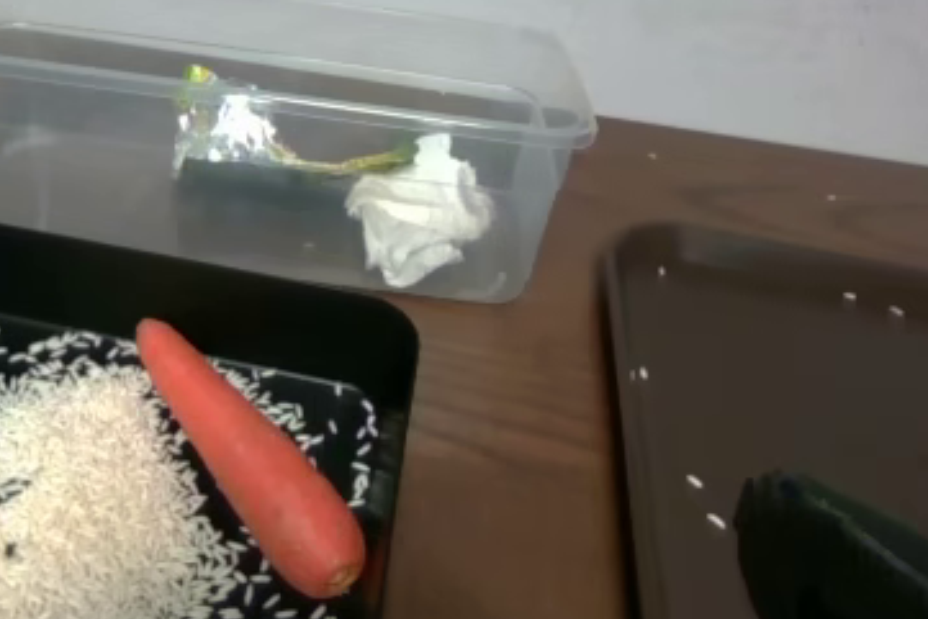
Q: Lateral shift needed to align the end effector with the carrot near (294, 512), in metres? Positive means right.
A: -0.016
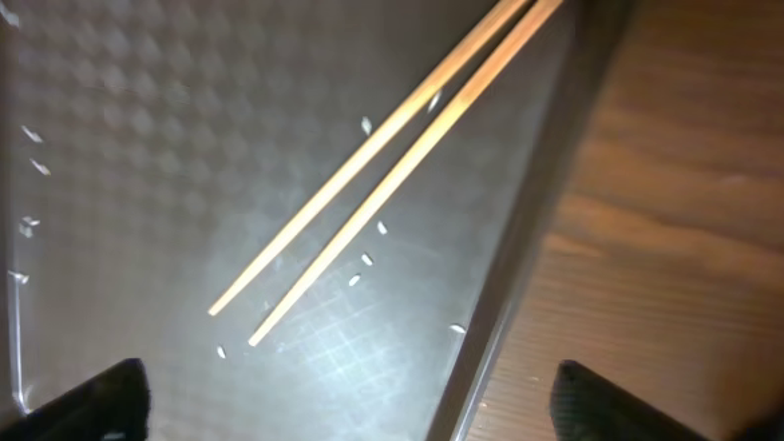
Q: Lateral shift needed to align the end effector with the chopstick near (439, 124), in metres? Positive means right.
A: 0.036
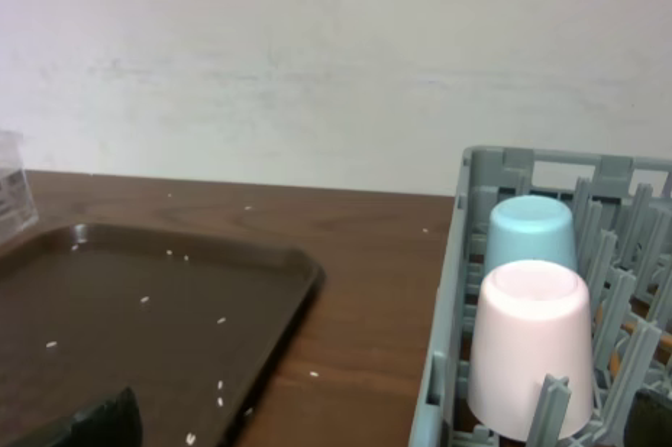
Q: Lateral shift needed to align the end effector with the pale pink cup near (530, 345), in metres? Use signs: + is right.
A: 0.070
